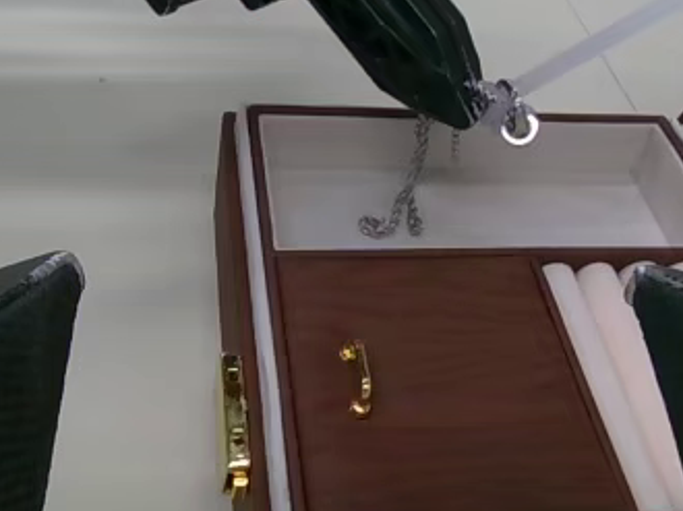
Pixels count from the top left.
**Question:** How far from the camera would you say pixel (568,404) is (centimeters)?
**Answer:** roughly 20.6 centimeters

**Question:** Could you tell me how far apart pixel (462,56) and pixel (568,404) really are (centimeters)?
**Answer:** roughly 10.2 centimeters

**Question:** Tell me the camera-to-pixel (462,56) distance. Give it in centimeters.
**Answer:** roughly 23.8 centimeters

